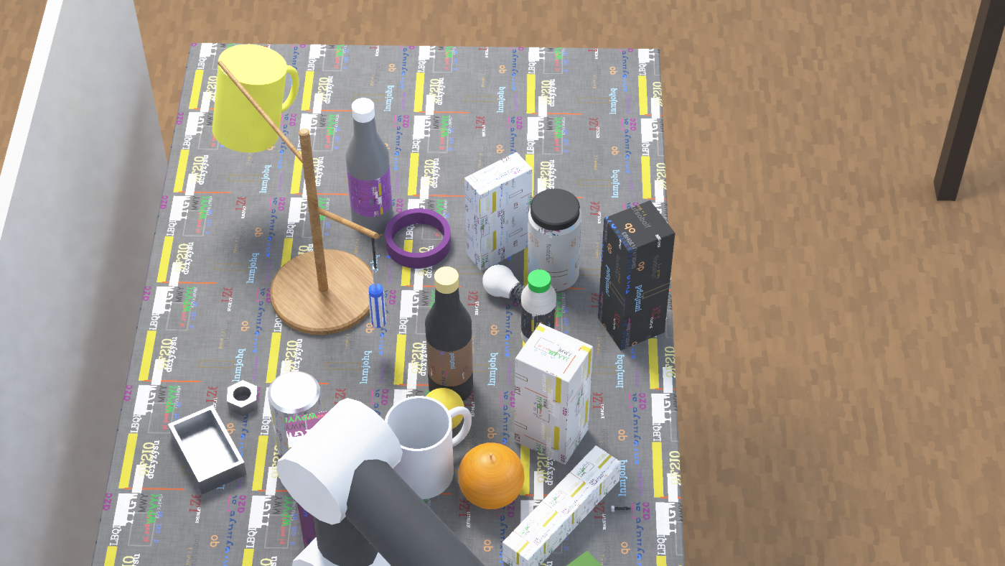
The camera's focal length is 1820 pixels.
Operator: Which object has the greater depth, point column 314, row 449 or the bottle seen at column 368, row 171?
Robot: bottle seen at column 368, row 171
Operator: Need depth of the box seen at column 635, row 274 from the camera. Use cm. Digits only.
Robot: 236
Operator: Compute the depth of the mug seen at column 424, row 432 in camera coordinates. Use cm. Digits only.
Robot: 235
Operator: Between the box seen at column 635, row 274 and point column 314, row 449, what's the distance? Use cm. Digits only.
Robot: 61
